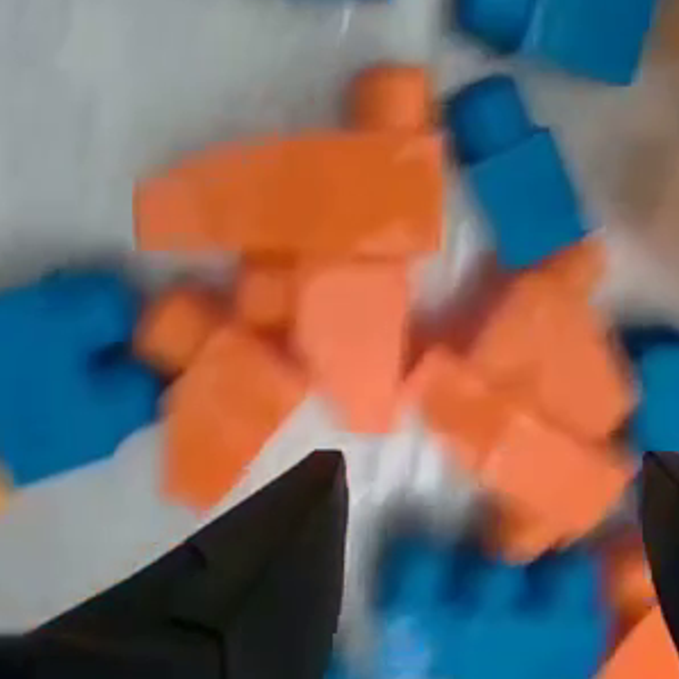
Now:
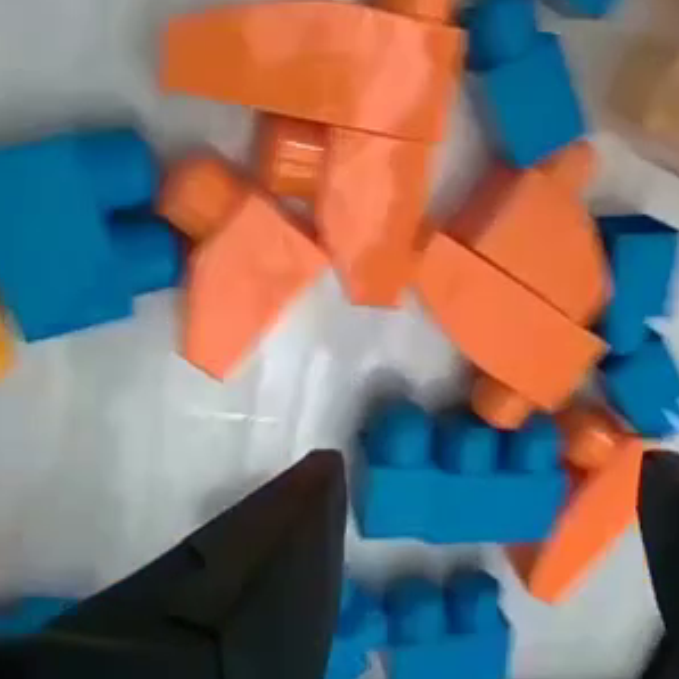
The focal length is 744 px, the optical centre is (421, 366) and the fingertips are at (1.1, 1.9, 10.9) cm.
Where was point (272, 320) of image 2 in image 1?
[254, 455]
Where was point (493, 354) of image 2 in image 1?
[508, 479]
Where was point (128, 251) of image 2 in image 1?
[107, 392]
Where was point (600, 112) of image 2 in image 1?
[608, 206]
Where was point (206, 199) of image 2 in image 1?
[180, 336]
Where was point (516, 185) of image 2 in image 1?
[514, 291]
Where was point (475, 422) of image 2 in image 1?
[498, 554]
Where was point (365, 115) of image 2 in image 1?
[339, 239]
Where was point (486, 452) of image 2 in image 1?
[514, 588]
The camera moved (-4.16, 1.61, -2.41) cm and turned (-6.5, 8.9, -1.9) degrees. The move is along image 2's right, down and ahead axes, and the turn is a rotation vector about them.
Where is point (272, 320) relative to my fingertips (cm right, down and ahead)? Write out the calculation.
Match in image 1: (254, 455)
Lens distortion: small
Corrected for the turn = (254, 455) rotated by (6.5, -8.9, 1.9) degrees = (127, 365)
Shift in x = 127 - 272 = -145 px
Pixels from centre = 127 - 421 = -294 px
Depth = (focal length * move right - pixels from centre * move ahead) / shift = (744 * (-4.16) - (-294) * (-2.41)) / (-145) = (-3095.04 - 708.54) / (-145) = -3803.58 / (-145) = 26.2 cm
Right of the camera = (x - centre x) * depth / focal length = (272 - 421) * 26.2 / 744 = -5.2 cm
Down from the camera = (y - centre y) * depth / focal length = (320 - 366) * 26.2 / 744 = -1.6 cm
From the fingertips = (right, down, depth) - fingertips = (-5.2, -1.6, 26.2) - (1.1, 1.9, 10.9) = (-6.3, -3.5, 15.3) cm
If I closed now, would that point be between the fingertips? no
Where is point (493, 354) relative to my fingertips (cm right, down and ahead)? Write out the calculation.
Match in image 1: (508, 479)
Lens distortion: small
Corrected for the turn = (508, 479) rotated by (6.5, -8.9, 1.9) degrees = (389, 394)
Shift in x = 389 - 493 = -104 px
Pixels from centre = 389 - 421 = -32 px
Depth = (focal length * move right - pixels from centre * move ahead) / shift = (744 * (-4.16) - (-32) * (-2.41)) / (-104) = (-3095.04 - 77.12) / (-104) = -3172.16 / (-104) = 30.5 cm
Right of the camera = (x - centre x) * depth / focal length = (493 - 421) * 30.5 / 744 = 3.0 cm
Down from the camera = (y - centre y) * depth / focal length = (354 - 366) * 30.5 / 744 = -0.5 cm
From the fingertips = (right, down, depth) - fingertips = (3.0, -0.5, 30.5) - (1.1, 1.9, 10.9) = (1.9, -2.4, 19.6) cm
If I closed now, would that point be between the fingertips? no
